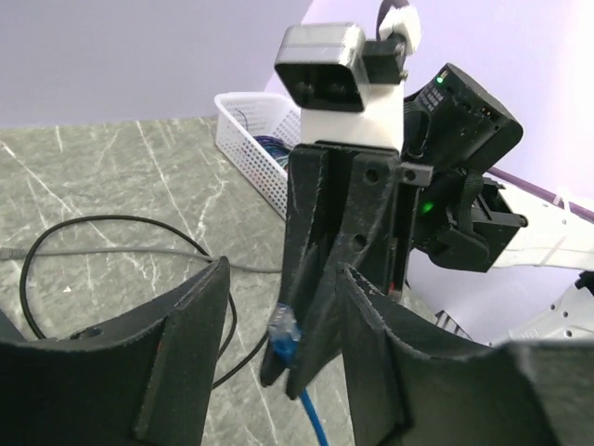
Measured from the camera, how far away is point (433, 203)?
281mm

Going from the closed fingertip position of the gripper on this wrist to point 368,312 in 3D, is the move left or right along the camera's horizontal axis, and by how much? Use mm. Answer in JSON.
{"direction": "right", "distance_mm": 24}

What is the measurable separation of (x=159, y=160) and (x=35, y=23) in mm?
264

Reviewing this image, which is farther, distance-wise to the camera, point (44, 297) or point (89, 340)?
point (44, 297)

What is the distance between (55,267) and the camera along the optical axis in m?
0.452

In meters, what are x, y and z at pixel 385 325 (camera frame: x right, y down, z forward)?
(0.021, 0.023, 0.083)

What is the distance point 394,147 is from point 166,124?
67.8 centimetres

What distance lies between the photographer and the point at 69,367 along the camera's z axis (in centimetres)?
4.7

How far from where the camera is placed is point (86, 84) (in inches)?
23.08

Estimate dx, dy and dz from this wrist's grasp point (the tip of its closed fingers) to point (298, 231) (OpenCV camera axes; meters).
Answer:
(0.007, -0.014, 0.042)

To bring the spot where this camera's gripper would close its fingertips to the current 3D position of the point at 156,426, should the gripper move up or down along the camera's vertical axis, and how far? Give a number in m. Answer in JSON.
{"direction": "down", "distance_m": 0.025}

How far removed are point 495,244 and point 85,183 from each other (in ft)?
1.837

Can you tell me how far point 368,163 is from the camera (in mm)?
176

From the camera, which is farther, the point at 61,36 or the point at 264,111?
the point at 264,111

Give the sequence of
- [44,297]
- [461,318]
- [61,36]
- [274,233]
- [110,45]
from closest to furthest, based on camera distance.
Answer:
[44,297] → [61,36] → [110,45] → [274,233] → [461,318]

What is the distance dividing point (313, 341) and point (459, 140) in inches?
6.31

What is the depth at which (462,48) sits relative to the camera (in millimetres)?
681

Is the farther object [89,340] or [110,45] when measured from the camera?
[110,45]

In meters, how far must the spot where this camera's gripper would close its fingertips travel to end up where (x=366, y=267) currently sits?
0.067

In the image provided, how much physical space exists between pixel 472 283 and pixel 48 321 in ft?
2.562

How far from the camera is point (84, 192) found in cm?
54.6

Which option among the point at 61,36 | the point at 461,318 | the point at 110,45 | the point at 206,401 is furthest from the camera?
the point at 461,318

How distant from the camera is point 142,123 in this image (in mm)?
721

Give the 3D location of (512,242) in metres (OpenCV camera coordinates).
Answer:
(0.175, 0.013, 0.291)

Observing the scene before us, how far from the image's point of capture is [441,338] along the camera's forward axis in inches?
2.93

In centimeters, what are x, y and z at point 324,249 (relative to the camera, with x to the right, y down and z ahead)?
(1.6, 1.3, 19.7)

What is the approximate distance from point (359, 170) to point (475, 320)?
78.3 cm
